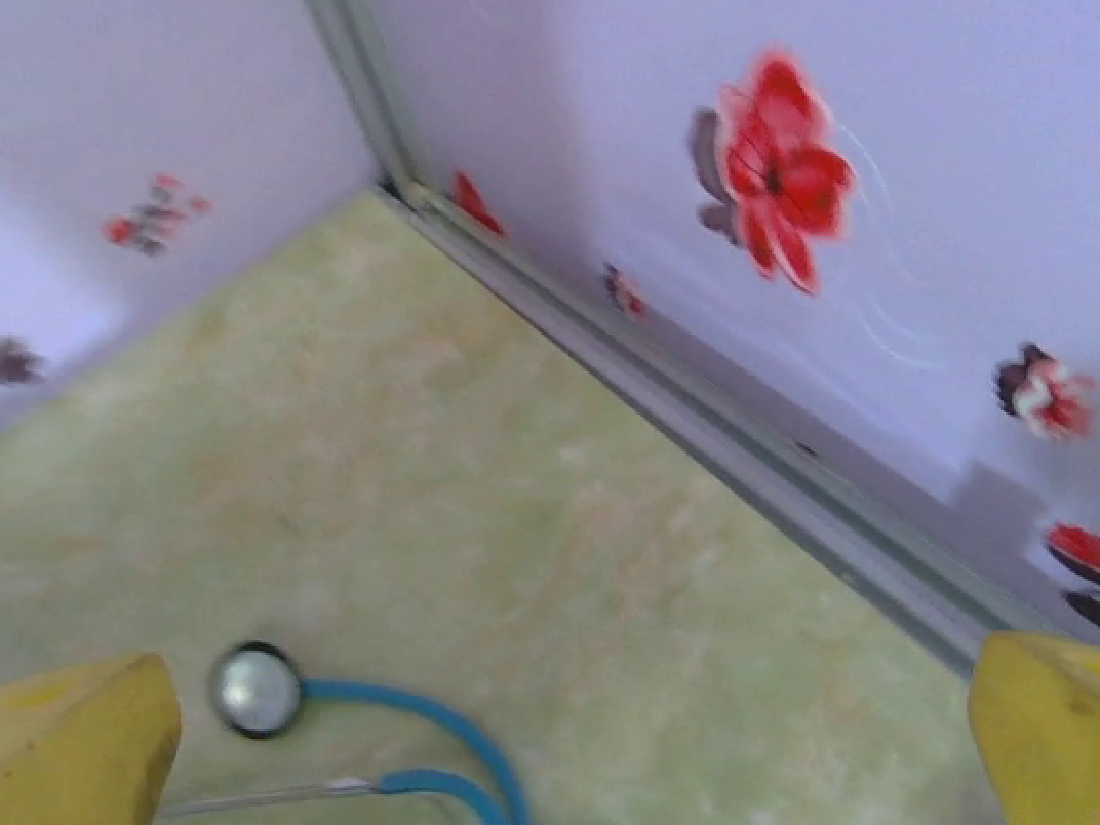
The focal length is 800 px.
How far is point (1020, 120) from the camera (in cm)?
23.8
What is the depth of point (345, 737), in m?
0.369
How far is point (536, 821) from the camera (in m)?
0.334
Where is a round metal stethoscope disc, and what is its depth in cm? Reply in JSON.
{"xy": [255, 686], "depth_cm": 37.3}
